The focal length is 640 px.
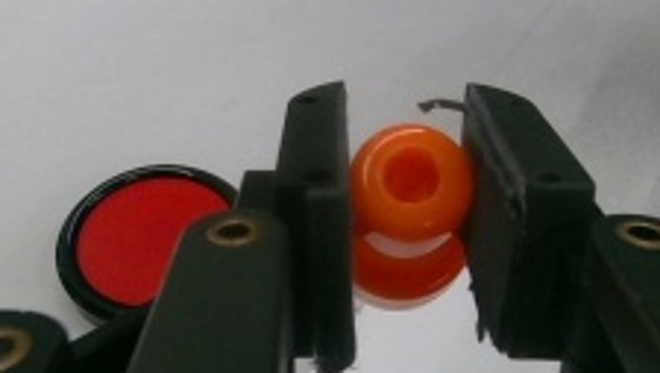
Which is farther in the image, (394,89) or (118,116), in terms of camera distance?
(394,89)

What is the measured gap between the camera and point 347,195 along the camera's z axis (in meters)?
0.083

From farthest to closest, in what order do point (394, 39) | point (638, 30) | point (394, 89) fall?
point (638, 30) → point (394, 39) → point (394, 89)

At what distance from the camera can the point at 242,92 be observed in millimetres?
297

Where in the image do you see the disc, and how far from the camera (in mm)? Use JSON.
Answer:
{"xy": [139, 233], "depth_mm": 229}

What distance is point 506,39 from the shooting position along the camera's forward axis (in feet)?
1.109

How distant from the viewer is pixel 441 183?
0.336ft

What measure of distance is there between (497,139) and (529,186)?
0.052 ft

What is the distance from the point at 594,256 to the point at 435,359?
0.497 feet

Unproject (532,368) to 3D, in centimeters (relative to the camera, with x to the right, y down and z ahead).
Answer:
(7.1, 6.4, 21.8)

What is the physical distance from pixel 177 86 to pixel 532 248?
9.39 inches

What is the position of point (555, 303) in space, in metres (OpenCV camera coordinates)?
(0.031, 0.016, 0.087)

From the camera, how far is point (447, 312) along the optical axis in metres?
0.230

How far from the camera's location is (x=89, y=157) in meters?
0.265

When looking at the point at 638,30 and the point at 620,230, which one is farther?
the point at 638,30

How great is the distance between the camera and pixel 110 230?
22.8 cm

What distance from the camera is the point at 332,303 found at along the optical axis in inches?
3.36

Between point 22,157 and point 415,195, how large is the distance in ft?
0.689
